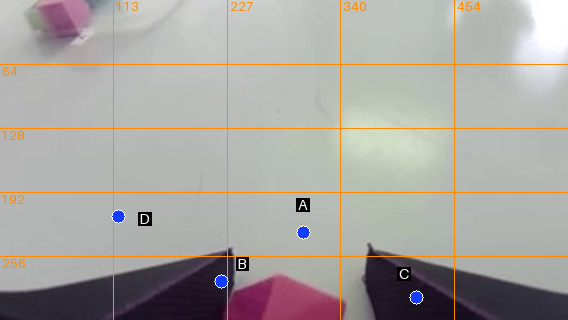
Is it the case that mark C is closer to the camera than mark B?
Yes.
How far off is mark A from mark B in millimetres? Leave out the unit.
40
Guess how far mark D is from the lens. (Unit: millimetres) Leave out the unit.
136
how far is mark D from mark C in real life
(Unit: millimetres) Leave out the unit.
114
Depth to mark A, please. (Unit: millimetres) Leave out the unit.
125
